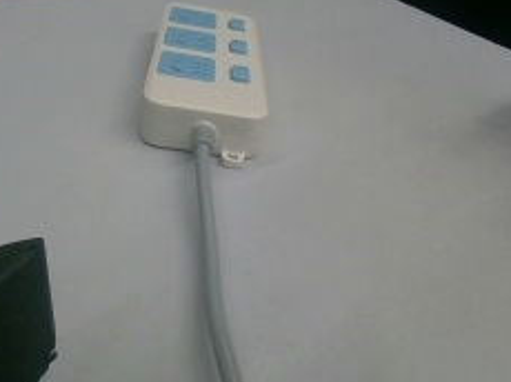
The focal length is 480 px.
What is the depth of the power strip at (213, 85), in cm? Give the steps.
Actual size ≈ 6.9 cm
Edge pixels: (150, 73), (265, 96)
Size in the image = sqrt((265 - 150)^2 + (96 - 73)^2) = 117 px
Distance = focal length * actual size / size in the image = 480 * 6.9 / 117 = 28.3 cm
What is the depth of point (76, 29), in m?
0.37
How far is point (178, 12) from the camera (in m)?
0.36
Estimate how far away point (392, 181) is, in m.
0.30
